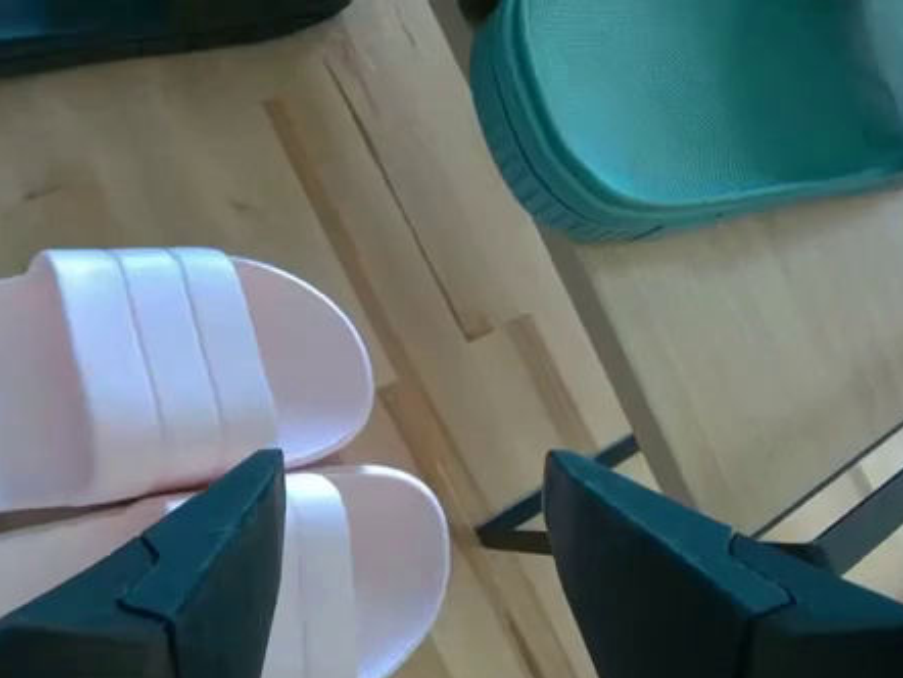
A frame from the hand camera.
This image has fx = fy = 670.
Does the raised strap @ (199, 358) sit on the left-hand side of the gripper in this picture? Yes
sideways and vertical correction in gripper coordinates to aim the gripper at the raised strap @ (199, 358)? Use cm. Left 7.4 cm, down 2.8 cm
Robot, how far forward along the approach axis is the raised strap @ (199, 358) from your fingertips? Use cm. About 13.6 cm
